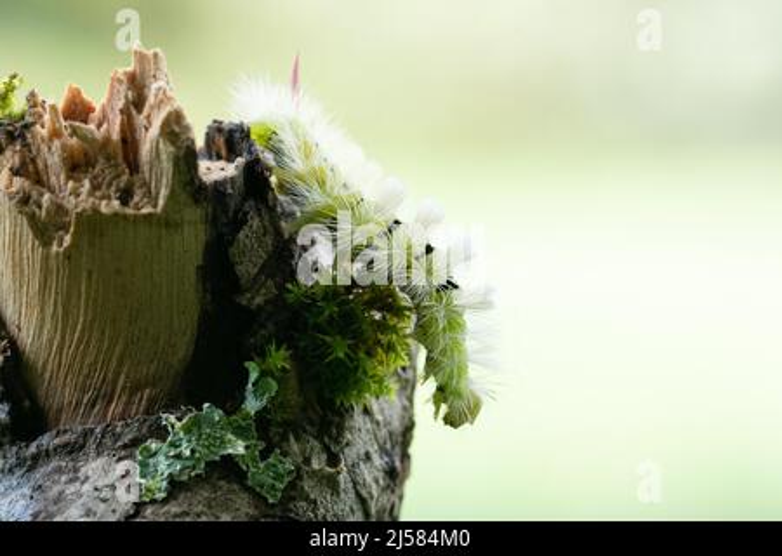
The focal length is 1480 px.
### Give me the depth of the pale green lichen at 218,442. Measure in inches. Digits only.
5.6

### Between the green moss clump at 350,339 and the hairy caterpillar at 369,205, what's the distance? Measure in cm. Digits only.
1.4

